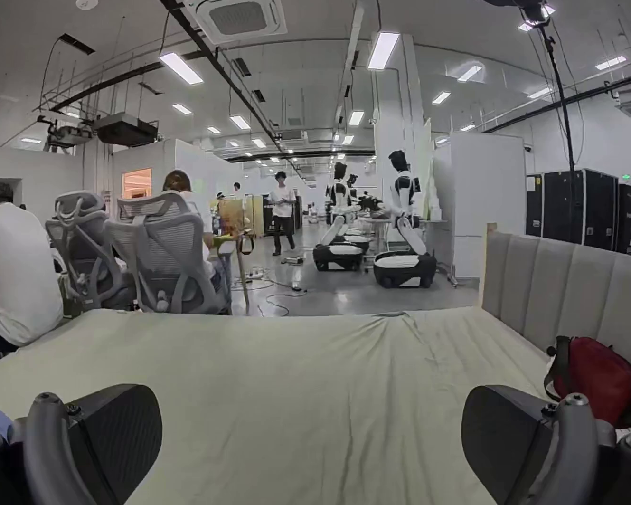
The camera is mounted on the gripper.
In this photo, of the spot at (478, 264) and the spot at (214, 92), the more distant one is the spot at (214, 92).
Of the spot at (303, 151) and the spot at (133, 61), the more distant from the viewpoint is the spot at (303, 151).
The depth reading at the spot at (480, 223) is 2.72 m.
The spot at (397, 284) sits 2.86 m from the camera.
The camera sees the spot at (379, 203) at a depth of 2.78 m.
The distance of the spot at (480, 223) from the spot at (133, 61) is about 6.38 m.
